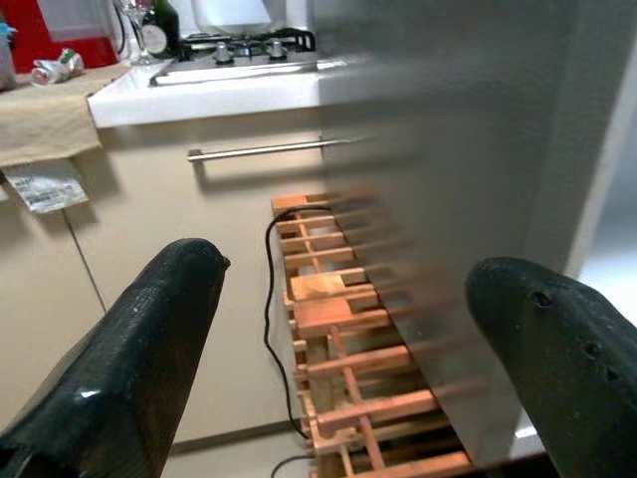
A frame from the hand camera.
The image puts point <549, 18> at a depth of 12.6 centimetres.
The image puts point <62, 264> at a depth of 60.0 centimetres.
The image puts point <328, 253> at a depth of 46.7 centimetres.
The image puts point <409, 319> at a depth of 31.1 centimetres.
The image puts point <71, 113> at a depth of 48.3 centimetres.
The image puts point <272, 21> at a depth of 80.0 centimetres.
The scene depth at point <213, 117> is 52.7 centimetres.
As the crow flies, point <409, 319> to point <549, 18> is 22.8 centimetres.
